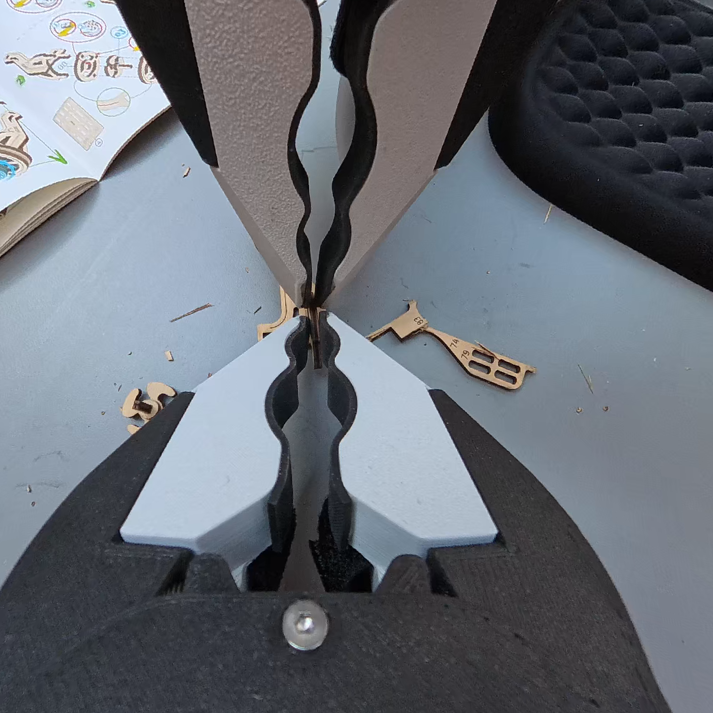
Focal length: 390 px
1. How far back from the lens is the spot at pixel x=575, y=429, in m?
That's 0.169 meters.
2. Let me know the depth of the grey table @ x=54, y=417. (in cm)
It's roughly 14.0 centimeters from the lens.
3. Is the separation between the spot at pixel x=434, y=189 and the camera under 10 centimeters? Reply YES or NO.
NO
